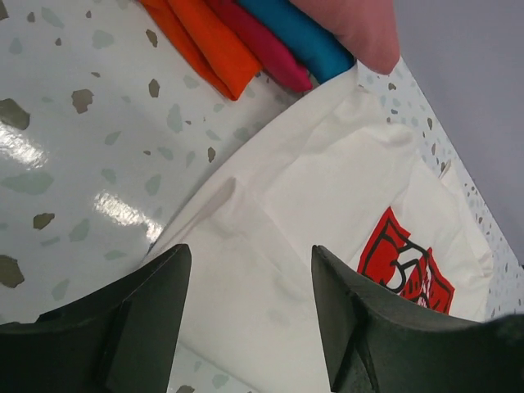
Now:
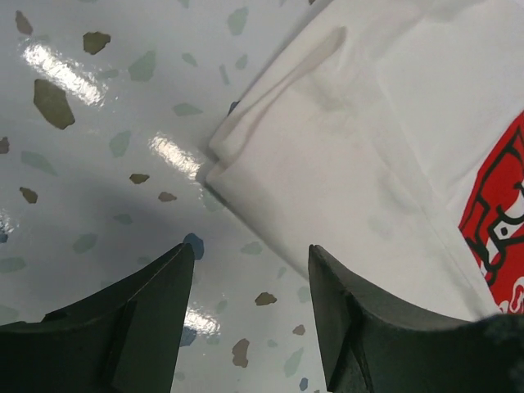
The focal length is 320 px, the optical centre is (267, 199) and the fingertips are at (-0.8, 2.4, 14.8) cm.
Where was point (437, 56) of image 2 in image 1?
[314, 180]
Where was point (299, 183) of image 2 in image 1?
[207, 296]
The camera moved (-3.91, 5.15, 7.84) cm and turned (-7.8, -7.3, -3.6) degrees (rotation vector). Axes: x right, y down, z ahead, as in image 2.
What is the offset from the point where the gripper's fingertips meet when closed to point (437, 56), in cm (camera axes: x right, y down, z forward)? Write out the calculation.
Match in image 1: (314, 180)
Lens distortion: small
Without the rotation = (314, 180) rotated by (7.8, 7.3, 3.6) degrees = (360, 139)
Shift in y = 139 - 56 = 83 px
Pixels from centre = 139 - 199 = -60 px
Depth = (focal length * move down - pixels from centre * move ahead) / shift = (320 * 5.15 - (-60) * 7.84) / 83 = (1648 - (-470.4)) / 83 = 2118.4 / 83 = 25.5 cm
Right of the camera ~ 13.8 cm
Down from the camera ~ -11.5 cm
Offset = (right, down, depth) - fingertips = (13.8, -11.5, 25.5) - (-0.8, 2.4, 14.8) = (14.6, -13.9, 10.7) cm
Between the fingers? no
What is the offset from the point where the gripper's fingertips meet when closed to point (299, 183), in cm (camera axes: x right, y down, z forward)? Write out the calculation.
Match in image 1: (207, 296)
Lens distortion: small
Without the rotation = (207, 296) rotated by (7.8, 7.3, 3.6) degrees = (245, 246)
Shift in y = 246 - 183 = 63 px
Pixels from centre = 246 - 199 = 47 px
Depth = (focal length * move down - pixels from centre * move ahead) / shift = (320 * 5.15 - 47 * 7.84) / 63 = (1648 - 368.48) / 63 = 1279.52 / 63 = 20.3 cm
Right of the camera = (x - centre x) * depth / focal length = (299 - 267) * 20.3 / 320 = 2.0 cm
Down from the camera = (y - centre y) * depth / focal length = (183 - 199) * 20.3 / 320 = -1.0 cm
Offset = (right, down, depth) - fingertips = (2.0, -1.0, 20.3) - (-0.8, 2.4, 14.8) = (2.8, -3.4, 5.5) cm
Between the fingers? no
